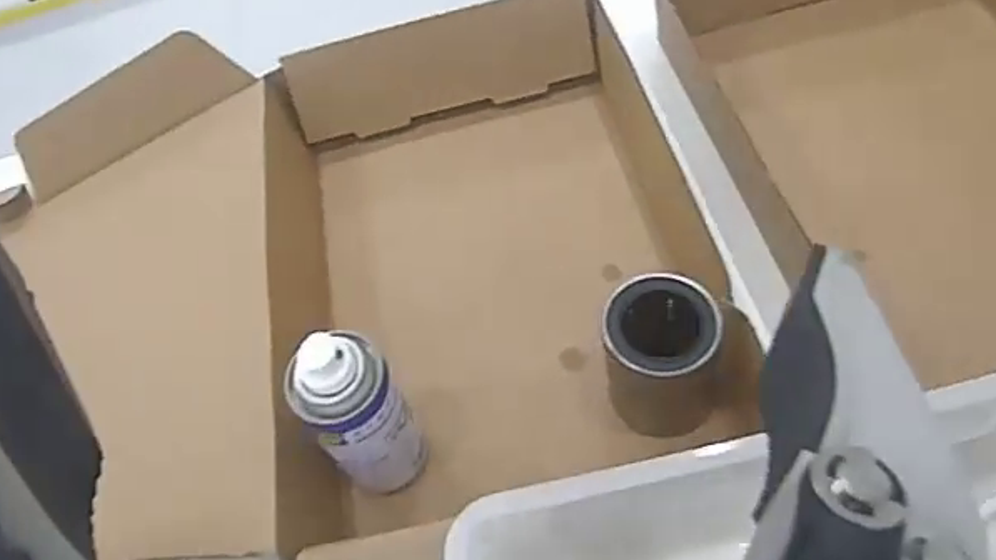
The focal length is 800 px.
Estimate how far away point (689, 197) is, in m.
0.395
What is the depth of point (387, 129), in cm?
54.9
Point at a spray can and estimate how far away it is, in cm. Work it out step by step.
Pixel: (354, 420)
Edges: (315, 442), (396, 383)
Size in the image = √((396 − 315)² + (442 − 383)²) = 100 px
Actual size ≈ 4.3 cm
Distance = focal length × actual size ÷ size in the image = 800 × 4.3 ÷ 100 = 34.4 cm
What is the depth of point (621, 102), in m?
0.491
